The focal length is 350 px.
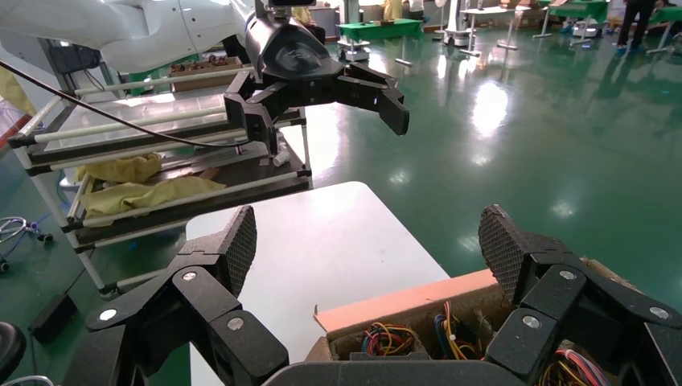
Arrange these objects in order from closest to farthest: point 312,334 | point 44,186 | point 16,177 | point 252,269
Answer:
point 312,334
point 252,269
point 44,186
point 16,177

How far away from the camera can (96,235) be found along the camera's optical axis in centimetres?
137.2

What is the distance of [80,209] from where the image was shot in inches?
54.07

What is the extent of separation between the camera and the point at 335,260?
827 mm

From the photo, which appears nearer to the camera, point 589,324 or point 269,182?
point 589,324

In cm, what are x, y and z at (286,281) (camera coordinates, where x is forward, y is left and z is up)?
(77.8, 12.6, -18.7)

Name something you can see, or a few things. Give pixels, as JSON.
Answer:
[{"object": "metal shelf rack", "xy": [162, 173]}]

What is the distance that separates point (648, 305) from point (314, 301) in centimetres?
68.2

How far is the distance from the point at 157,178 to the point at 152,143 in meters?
0.459

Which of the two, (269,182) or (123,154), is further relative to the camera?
(269,182)

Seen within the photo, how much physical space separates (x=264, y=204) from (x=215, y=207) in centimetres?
62.2

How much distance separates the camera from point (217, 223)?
984mm

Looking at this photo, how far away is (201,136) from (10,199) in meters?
2.051

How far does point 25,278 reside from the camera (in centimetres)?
173.6

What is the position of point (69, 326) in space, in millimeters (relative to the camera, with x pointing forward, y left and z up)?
(1504, 1186, -560)

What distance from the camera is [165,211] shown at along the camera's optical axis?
1.466 metres

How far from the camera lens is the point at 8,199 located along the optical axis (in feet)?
7.807

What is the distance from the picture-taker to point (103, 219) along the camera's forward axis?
1.344 meters
